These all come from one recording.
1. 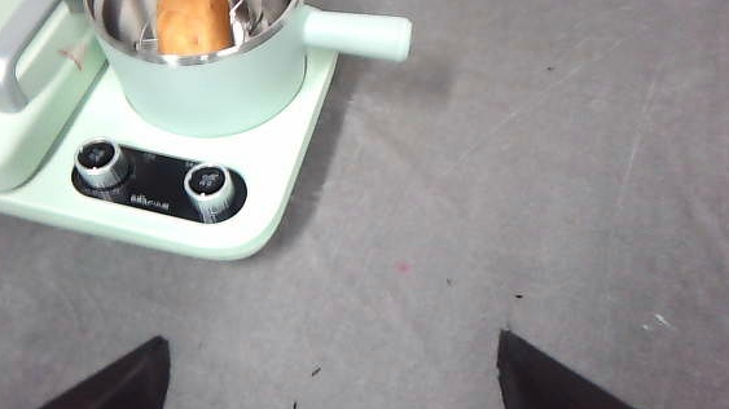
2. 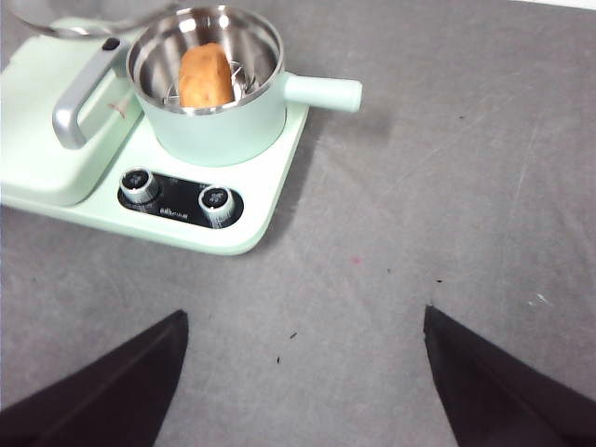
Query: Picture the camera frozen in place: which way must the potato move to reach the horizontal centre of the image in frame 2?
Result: Right
